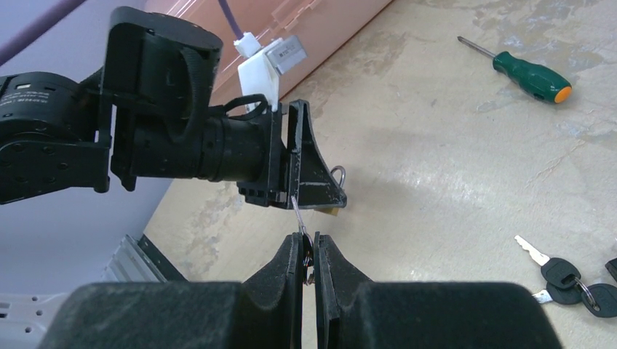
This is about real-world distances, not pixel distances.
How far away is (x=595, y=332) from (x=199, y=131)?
0.331 meters

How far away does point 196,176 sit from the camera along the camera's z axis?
0.263 metres

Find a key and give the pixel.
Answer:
(298, 213)

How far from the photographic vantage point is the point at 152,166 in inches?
9.42

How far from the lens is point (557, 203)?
0.900 ft

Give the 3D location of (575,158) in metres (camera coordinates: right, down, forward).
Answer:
(0.235, -0.018, 0.280)

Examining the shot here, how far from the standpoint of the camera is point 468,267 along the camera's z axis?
29.2 cm

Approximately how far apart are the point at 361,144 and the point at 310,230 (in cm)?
13.3

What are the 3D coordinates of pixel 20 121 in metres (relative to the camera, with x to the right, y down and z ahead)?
(-0.172, -0.034, 0.182)

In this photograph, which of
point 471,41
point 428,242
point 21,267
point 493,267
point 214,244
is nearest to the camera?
point 493,267

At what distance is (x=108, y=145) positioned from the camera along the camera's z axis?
8.20 inches

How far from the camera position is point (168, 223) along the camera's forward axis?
1.999ft

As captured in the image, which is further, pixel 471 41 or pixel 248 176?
pixel 471 41

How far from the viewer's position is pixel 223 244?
0.496 metres

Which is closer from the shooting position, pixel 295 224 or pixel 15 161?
pixel 15 161

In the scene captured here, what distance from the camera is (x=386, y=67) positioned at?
1.499 feet

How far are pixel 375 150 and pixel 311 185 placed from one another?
0.133m

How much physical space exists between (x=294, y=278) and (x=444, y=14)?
0.472 meters

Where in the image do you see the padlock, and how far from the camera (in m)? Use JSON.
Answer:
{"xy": [331, 211], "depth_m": 0.347}
